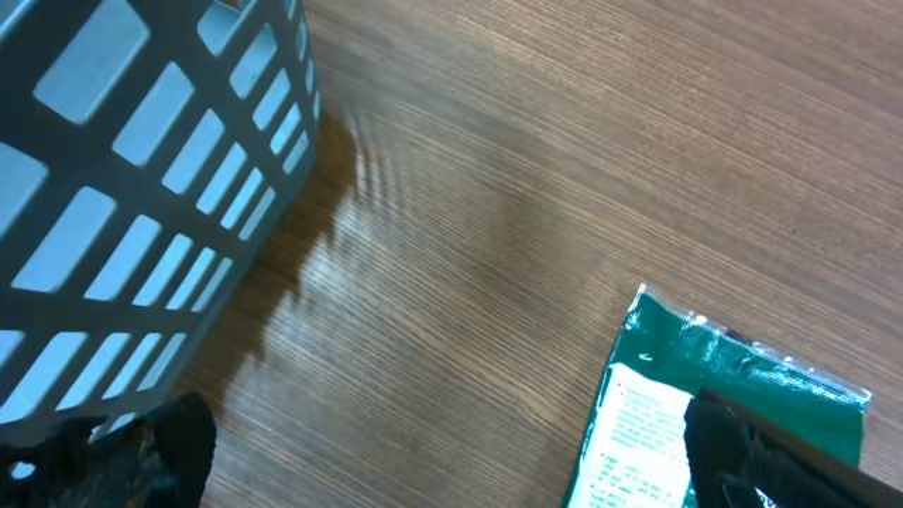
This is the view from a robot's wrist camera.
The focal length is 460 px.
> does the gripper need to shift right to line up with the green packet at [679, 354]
yes
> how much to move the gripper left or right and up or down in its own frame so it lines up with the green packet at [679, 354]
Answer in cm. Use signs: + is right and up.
(12.3, -8.5)
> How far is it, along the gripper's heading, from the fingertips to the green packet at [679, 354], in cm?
12.7
